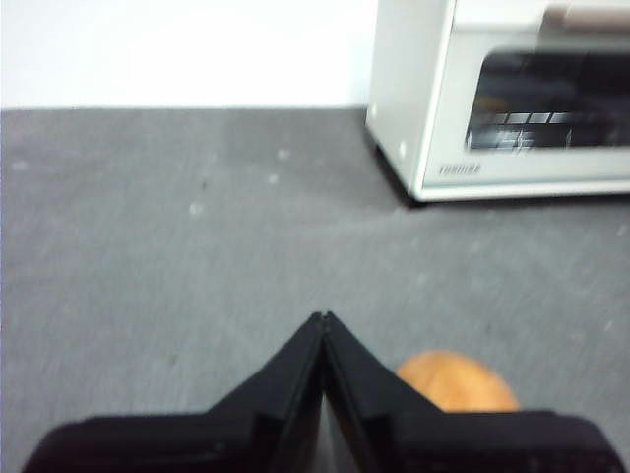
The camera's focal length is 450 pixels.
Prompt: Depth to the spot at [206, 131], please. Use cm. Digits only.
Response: 64.3

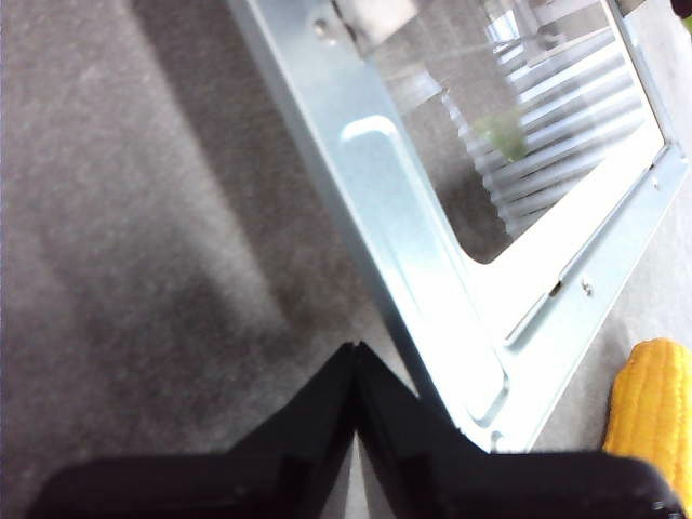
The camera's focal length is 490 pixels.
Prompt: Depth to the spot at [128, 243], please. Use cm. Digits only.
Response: 12.0

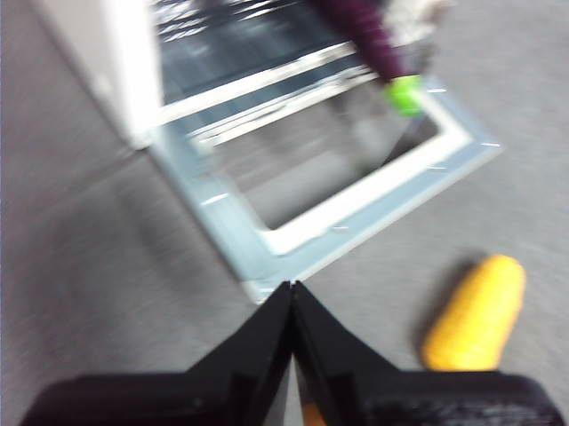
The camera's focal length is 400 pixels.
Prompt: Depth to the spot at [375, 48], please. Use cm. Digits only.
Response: 34.0

